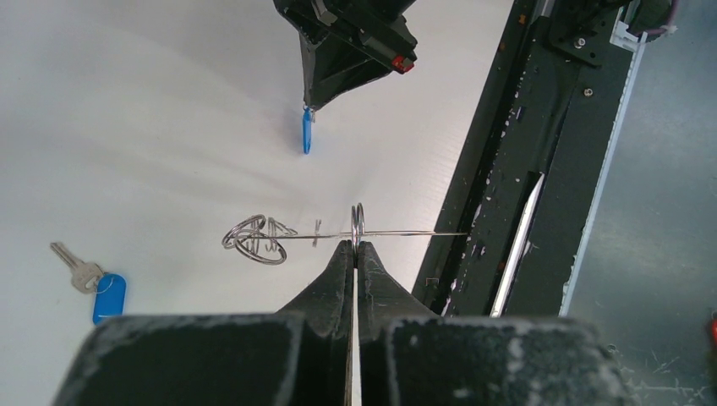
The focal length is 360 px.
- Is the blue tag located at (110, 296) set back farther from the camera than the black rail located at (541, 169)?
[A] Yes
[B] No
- B
